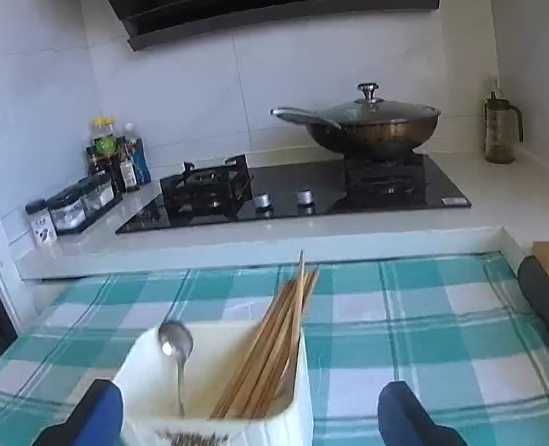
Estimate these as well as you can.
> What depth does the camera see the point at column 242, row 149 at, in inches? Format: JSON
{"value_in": 50.2}
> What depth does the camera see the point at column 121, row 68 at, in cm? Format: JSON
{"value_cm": 121.9}
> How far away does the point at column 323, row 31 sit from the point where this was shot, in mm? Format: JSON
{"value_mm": 1111}
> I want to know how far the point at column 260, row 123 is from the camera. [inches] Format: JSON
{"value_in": 48.7}
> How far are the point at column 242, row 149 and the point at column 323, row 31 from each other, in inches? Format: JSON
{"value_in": 17.4}
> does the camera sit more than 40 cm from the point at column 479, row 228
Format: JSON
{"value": true}
